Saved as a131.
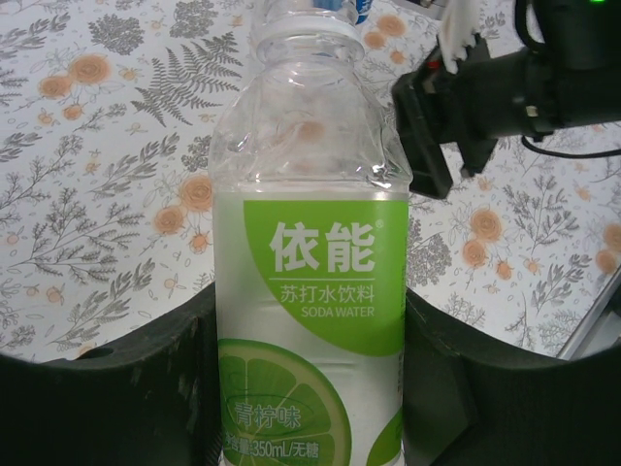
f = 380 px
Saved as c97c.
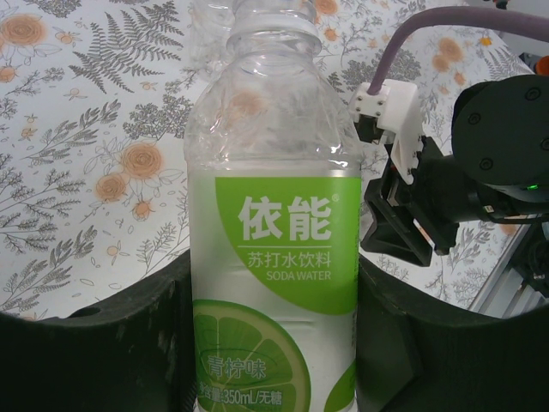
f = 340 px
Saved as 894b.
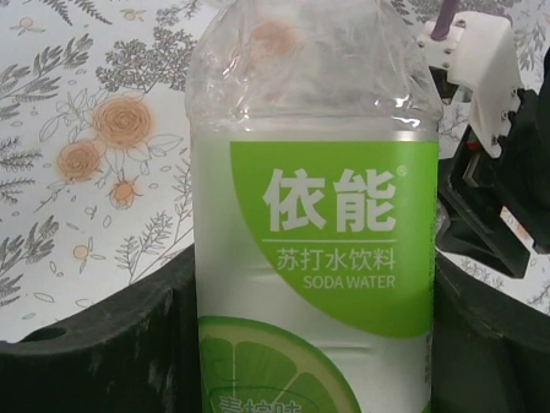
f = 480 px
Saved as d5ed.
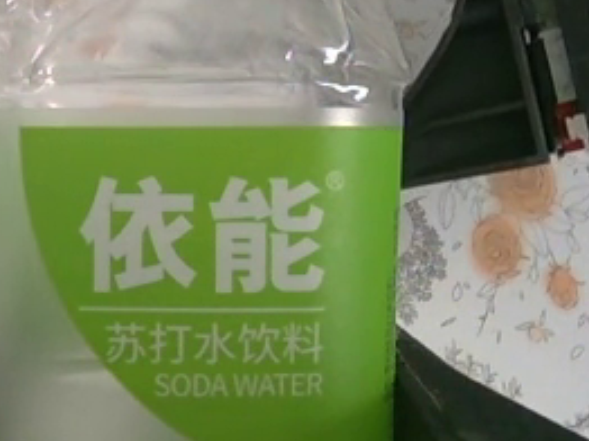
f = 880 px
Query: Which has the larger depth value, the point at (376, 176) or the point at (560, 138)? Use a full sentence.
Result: As for the point at (376, 176) and the point at (560, 138), the farther away is the point at (560, 138).
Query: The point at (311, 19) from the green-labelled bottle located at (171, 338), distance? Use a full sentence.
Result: A string stretched from the point at (311, 19) to the green-labelled bottle located at (171, 338) would measure 38 mm.
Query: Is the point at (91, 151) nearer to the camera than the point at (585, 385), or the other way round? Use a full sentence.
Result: For the point at (585, 385) versus the point at (91, 151), closer to the camera is the point at (91, 151).
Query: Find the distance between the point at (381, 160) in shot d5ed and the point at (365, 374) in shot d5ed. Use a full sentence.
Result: The point at (381, 160) in shot d5ed and the point at (365, 374) in shot d5ed sit about 24 mm from each other.
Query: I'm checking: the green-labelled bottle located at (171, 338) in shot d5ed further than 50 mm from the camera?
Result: Yes
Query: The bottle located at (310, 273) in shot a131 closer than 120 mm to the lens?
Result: Yes
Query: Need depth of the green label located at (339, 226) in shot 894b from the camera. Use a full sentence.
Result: The camera is separated from the green label located at (339, 226) in shot 894b by 93 mm.
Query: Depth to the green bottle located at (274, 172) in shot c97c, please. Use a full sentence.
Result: The camera is separated from the green bottle located at (274, 172) in shot c97c by 93 mm.
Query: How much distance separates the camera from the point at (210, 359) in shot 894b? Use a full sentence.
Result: From where the picture was taken, the point at (210, 359) in shot 894b is about 102 mm away.
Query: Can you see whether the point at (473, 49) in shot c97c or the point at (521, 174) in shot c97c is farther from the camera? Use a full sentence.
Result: Depth comparison of the point at (473, 49) in shot c97c and the point at (521, 174) in shot c97c: the farther is the point at (473, 49) in shot c97c.
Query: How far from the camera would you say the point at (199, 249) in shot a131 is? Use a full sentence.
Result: The distance between the lens and the point at (199, 249) in shot a131 is 377 mm.
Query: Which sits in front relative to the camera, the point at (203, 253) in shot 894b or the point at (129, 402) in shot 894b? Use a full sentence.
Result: For the point at (203, 253) in shot 894b versus the point at (129, 402) in shot 894b, closer to the camera is the point at (129, 402) in shot 894b.
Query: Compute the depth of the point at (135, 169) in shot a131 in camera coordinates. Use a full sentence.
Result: By my estimate, the point at (135, 169) in shot a131 is 393 mm from the camera.
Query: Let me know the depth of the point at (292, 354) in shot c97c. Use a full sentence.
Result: The estimated depth of the point at (292, 354) in shot c97c from the camera is 94 mm.
